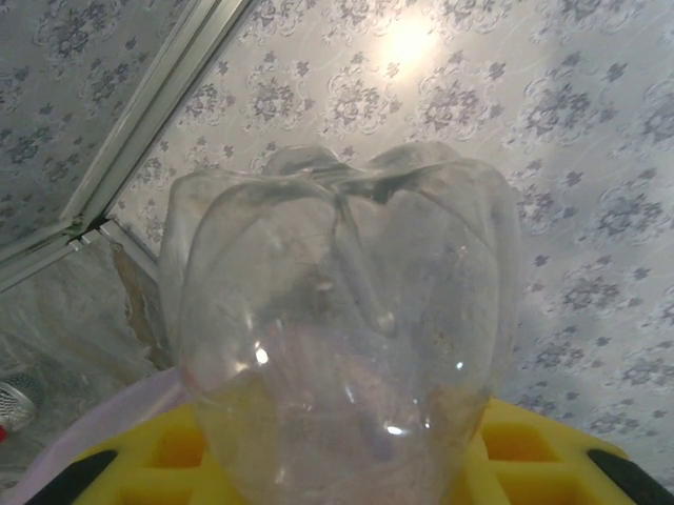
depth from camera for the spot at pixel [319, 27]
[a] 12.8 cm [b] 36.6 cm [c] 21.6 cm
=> [b] 36.6 cm
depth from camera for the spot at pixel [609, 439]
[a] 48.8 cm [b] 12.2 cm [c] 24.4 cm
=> [a] 48.8 cm
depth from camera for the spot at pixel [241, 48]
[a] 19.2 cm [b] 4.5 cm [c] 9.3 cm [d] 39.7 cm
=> [d] 39.7 cm
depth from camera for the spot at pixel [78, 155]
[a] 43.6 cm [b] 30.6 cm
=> [a] 43.6 cm
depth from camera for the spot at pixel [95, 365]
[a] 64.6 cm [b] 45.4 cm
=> [b] 45.4 cm
